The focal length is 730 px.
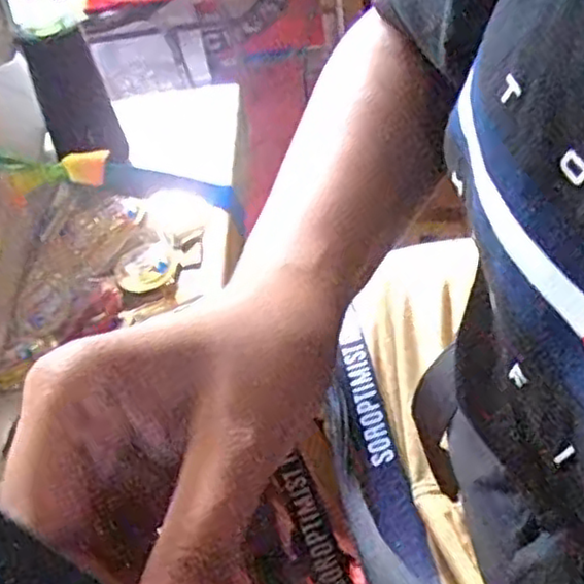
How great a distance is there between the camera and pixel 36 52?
1.506 feet

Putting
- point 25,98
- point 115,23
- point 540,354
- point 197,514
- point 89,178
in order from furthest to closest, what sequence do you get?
point 115,23
point 25,98
point 89,178
point 540,354
point 197,514

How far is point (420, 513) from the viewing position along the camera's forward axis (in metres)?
0.435

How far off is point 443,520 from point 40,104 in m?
0.373

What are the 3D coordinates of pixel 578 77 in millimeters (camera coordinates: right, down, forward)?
(78, -59, 195)

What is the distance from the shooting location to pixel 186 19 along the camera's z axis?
159.9 centimetres

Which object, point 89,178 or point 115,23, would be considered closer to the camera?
point 89,178

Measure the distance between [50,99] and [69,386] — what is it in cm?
36.9

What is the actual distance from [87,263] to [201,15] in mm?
1351

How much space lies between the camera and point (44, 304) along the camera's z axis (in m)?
0.432

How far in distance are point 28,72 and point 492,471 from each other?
373 millimetres

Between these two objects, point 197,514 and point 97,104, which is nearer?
point 197,514

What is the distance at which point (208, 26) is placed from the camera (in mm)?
1678

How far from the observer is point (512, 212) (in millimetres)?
220

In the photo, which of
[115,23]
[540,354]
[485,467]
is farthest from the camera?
[115,23]

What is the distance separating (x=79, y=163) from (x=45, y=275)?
71mm

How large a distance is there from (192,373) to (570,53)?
5.29 inches

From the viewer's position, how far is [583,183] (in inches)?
7.92

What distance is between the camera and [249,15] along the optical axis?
5.593ft

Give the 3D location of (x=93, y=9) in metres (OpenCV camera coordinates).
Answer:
(-0.328, -0.466, 1.193)

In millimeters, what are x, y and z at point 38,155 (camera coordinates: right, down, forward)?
(-180, -98, 519)

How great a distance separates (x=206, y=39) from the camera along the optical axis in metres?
1.697

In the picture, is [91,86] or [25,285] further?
[91,86]
